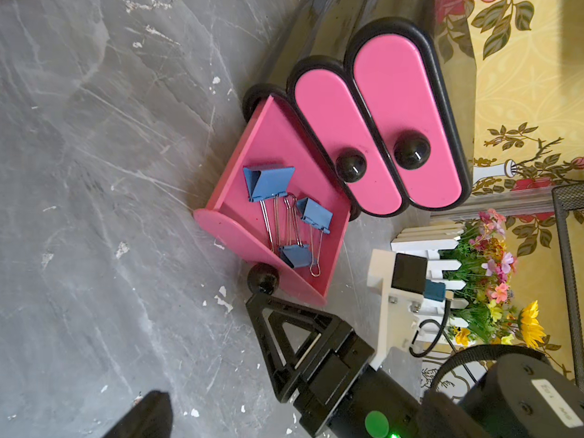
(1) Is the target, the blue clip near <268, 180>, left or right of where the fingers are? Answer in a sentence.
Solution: In the photo, the blue clip near <268, 180> is found to the left of the gripper.
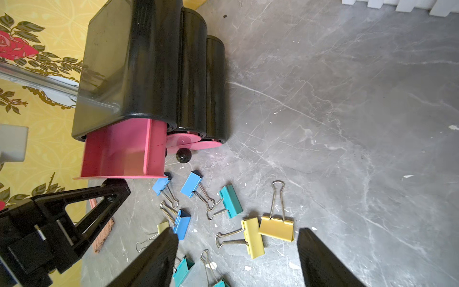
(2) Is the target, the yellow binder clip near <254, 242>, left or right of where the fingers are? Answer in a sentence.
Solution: In the photo, the yellow binder clip near <254, 242> is found to the right of the gripper.
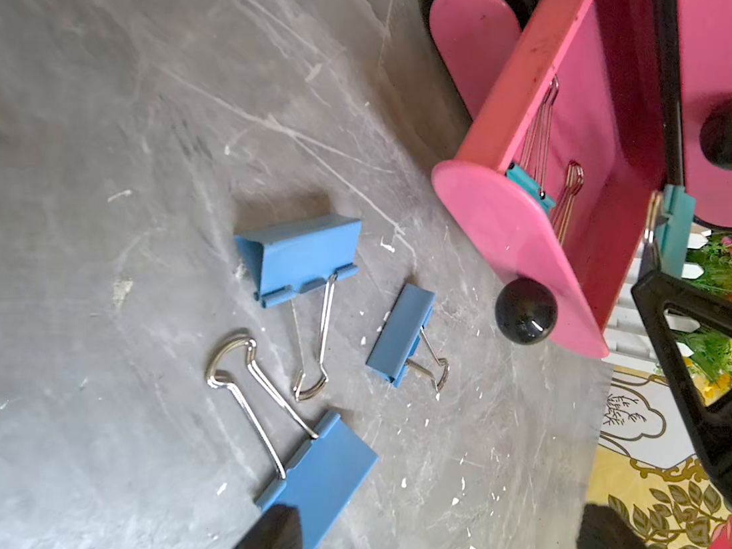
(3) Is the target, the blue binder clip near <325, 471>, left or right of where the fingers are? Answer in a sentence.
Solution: In the photo, the blue binder clip near <325, 471> is found to the left of the gripper.
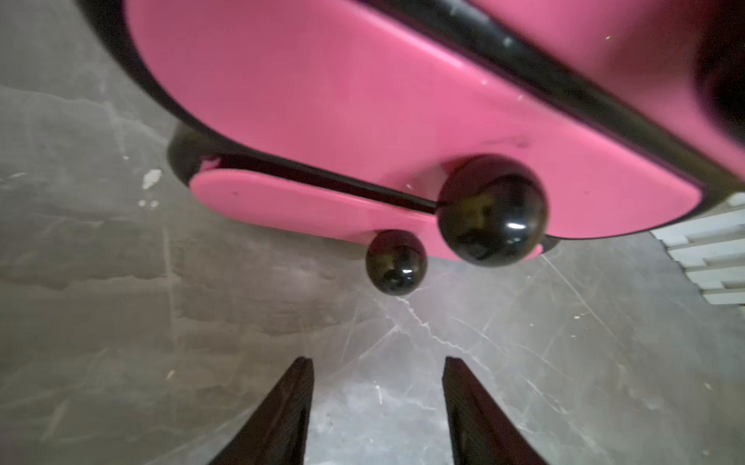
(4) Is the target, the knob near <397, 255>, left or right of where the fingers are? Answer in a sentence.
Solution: In the photo, the knob near <397, 255> is found to the right of the gripper.
